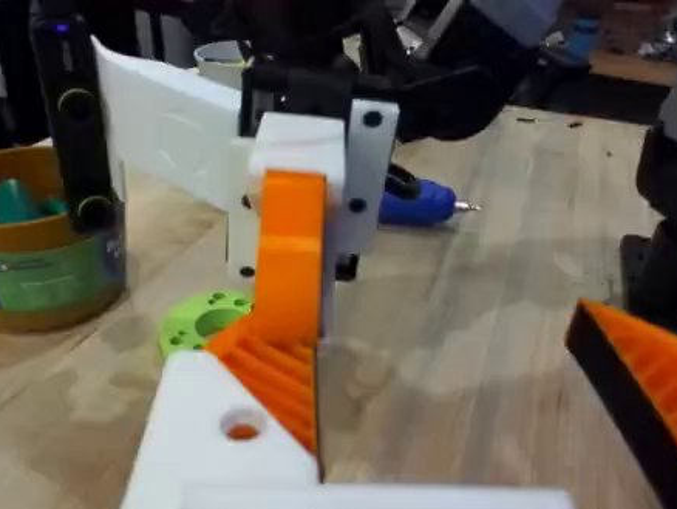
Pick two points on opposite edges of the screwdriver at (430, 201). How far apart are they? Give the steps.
True size ≈ 4.3 cm
Endpoints: (430, 181), (430, 225)
Apparent size = 225 - 181 = 44 px
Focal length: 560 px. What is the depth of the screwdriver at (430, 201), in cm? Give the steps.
Depth = focal length · true size / apparent size = 560 · 4.3 / 44 = 54.7 cm
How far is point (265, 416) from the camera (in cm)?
14.6
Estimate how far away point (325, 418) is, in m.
0.37
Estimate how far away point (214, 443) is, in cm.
12.7
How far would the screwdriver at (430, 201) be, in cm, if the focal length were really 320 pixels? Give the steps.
Depth = focal length · true size / apparent size = 320 · 4.3 / 44 = 31.3 cm
